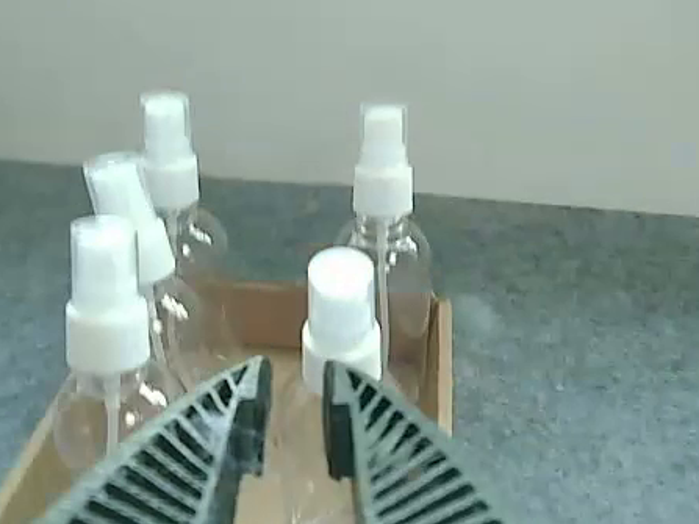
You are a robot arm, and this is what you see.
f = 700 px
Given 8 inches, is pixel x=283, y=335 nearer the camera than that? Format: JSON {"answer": false}
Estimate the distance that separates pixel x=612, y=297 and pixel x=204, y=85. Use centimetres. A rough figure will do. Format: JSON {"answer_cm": 28}
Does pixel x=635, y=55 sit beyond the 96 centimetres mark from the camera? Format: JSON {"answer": false}
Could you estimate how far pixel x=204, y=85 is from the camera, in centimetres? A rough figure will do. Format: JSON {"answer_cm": 46}
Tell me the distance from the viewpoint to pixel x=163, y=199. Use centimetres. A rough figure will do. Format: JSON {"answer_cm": 26}
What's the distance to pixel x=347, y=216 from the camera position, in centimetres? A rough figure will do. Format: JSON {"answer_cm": 45}
